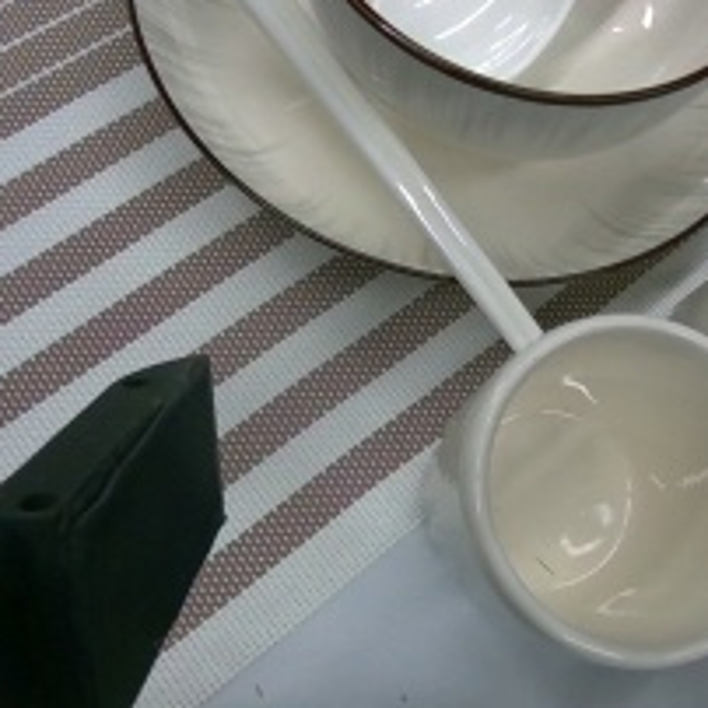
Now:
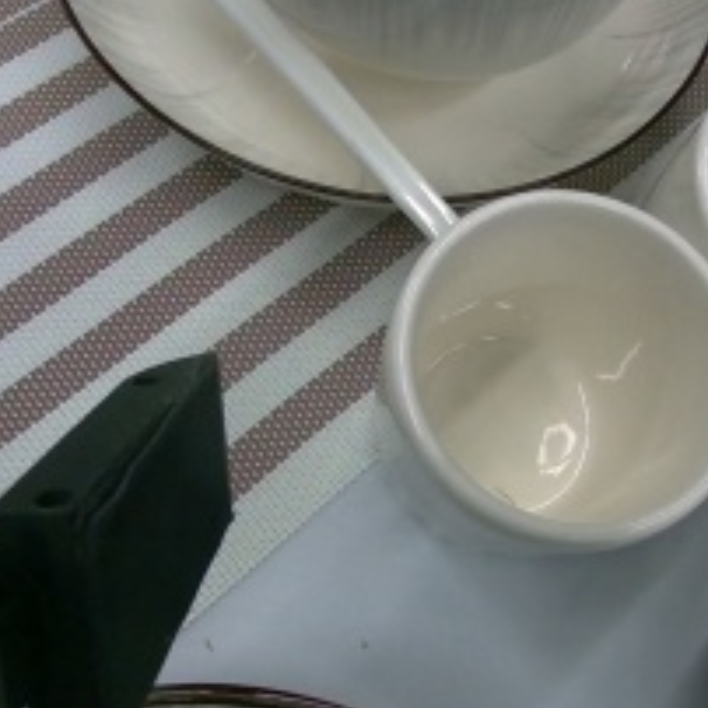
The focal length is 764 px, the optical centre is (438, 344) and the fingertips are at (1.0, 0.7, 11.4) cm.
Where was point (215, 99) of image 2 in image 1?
[281, 155]
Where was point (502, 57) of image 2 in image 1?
[577, 149]
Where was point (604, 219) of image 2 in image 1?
[677, 344]
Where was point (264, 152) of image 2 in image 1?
[327, 217]
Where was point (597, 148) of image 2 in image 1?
[661, 232]
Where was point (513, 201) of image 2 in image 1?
[594, 323]
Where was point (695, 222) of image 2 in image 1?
out of view
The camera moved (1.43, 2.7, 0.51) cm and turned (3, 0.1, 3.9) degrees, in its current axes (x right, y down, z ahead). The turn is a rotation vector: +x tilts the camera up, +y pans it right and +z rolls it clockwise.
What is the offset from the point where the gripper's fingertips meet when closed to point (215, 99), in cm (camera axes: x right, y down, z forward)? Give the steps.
In image 1: (281, 155)
Lens distortion: small
Without the rotation = (281, 155) rotated by (-3, -0.1, -3.9) degrees = (270, 208)
Shift in y = 208 - 99 = 109 px
Pixels from centre = 208 - 344 = -136 px
Depth = (focal length × move down - pixels from centre × move ahead) / shift = (764 × 2.7 - (-136) × 0.51) / 109 = (2062.8 - (-69.36)) / 109 = 2132.16 / 109 = 19.6 cm
Right of the camera = (x - centre x) × depth / focal length = (215 - 438) × 19.6 / 764 = -5.7 cm
Down from the camera = (y - centre y) × depth / focal length = (99 - 344) × 19.6 / 764 = -6.3 cm
From the fingertips = (right, down, depth) - fingertips = (-5.7, -6.3, 19.6) - (1.0, 0.7, 11.4) = (-6.7, -7.0, 8.2) cm
Is that point where the fingertips would close? no
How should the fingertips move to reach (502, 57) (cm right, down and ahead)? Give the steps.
In image 1: (577, 149)
Lens distortion: small
Without the rotation = (577, 149) rotated by (-3, -0.1, -3.9) degrees = (562, 182)
Shift in y = 182 - 57 = 125 px
Pixels from centre = 182 - 344 = -162 px
Depth = (focal length × move down - pixels from centre × move ahead) / shift = (764 × 2.7 - (-162) × 0.51) / 125 = (2062.8 - (-82.62)) / 125 = 2145.42 / 125 = 17.2 cm
Right of the camera = (x - centre x) × depth / focal length = (502 - 438) × 17.2 / 764 = 1.4 cm
Down from the camera = (y - centre y) × depth / focal length = (57 - 344) × 17.2 / 764 = -6.5 cm
From the fingertips = (right, down, depth) - fingertips = (1.4, -6.5, 17.2) - (1.0, 0.7, 11.4) = (0.4, -7.2, 5.8) cm
Is that point where the fingertips would close? no
